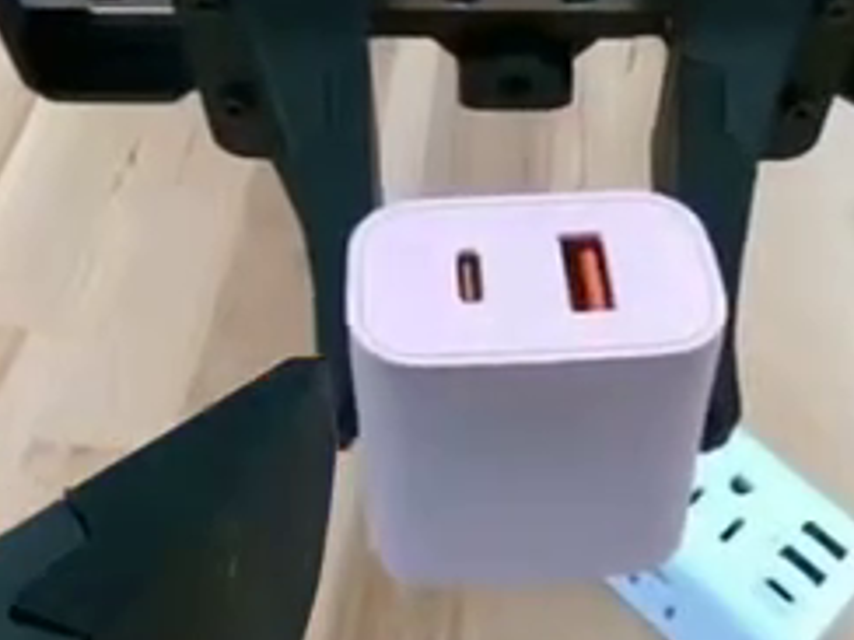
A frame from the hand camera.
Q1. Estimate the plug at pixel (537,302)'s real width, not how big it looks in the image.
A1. Side to side, the width of the plug at pixel (537,302) is about 3.9 cm.

